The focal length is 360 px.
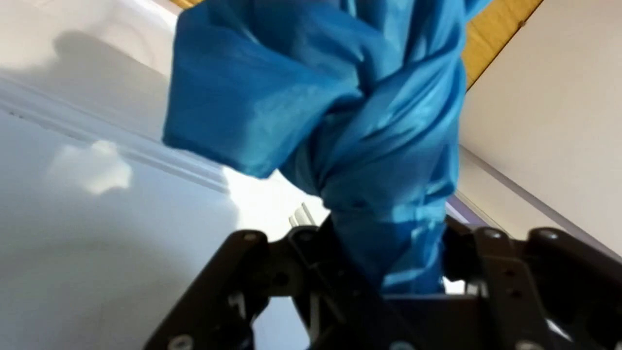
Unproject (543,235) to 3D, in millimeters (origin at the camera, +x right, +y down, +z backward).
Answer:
(79, 20, -123)

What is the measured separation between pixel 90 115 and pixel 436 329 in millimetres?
279

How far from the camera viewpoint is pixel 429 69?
0.097 metres

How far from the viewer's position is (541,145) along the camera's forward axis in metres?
1.207

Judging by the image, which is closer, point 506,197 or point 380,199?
point 380,199

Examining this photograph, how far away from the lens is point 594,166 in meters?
1.057

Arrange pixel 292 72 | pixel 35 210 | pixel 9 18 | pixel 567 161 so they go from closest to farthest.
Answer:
pixel 292 72 → pixel 35 210 → pixel 9 18 → pixel 567 161

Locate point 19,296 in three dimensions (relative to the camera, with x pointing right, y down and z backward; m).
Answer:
(-0.114, 0.046, -0.139)

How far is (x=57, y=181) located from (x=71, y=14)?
34.1 centimetres

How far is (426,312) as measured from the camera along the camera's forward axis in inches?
3.70

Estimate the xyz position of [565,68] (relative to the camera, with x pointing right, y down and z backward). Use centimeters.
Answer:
(87.9, -38.0, -124.6)

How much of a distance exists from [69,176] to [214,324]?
0.563ft

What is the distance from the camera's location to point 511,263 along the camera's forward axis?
0.100m

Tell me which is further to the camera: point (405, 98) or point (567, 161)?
point (567, 161)

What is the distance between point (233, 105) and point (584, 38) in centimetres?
155.7

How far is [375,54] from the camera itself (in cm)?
9.5

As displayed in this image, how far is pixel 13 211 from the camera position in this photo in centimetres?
16.7

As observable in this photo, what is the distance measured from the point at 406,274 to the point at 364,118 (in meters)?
0.051

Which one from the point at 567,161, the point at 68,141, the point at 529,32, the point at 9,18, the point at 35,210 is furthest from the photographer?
the point at 529,32

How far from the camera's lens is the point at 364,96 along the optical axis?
0.099 meters

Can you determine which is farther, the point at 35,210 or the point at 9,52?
the point at 9,52

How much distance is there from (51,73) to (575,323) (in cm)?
35.8

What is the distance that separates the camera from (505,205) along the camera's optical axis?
1.232m
